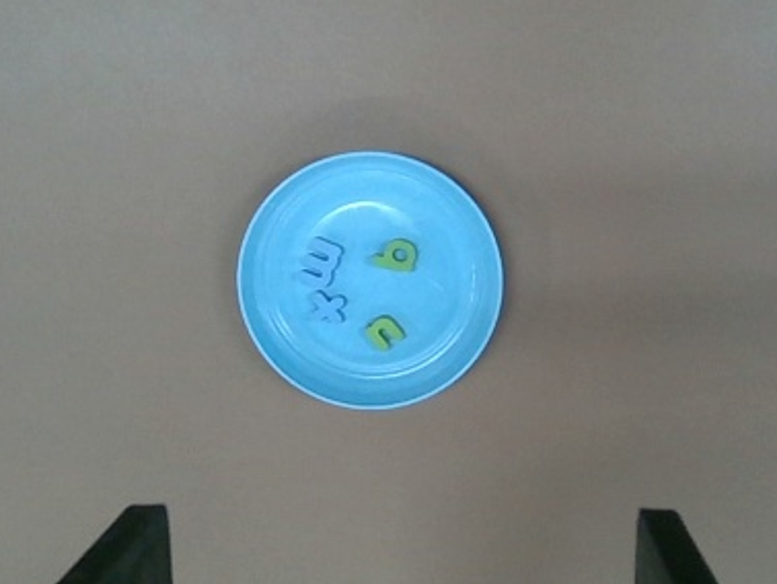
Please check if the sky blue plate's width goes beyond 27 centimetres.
no
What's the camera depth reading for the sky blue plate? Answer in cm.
roughly 62.2 centimetres
